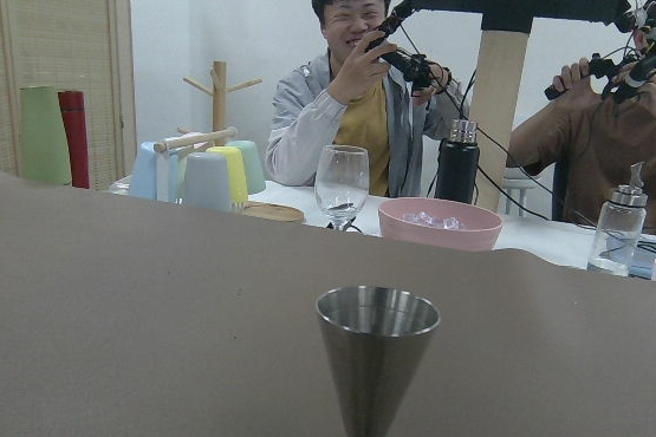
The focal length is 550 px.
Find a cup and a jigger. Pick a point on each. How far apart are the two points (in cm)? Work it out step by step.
Cup: pixel (208, 184), depth: about 80.5 cm
Jigger: pixel (370, 318), depth: about 23.0 cm
Difference in the image plane: about 24.9 cm
Depth difference = 80.5 - 23.0 = 57.5 cm
Distance = sqrt(difference in the image plane^2 + depth difference^2) = sqrt(24.9^2 + 57.5^2) = 62.7 cm
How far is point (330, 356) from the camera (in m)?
0.21
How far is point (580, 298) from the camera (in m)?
0.55
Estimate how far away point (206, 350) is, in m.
0.40
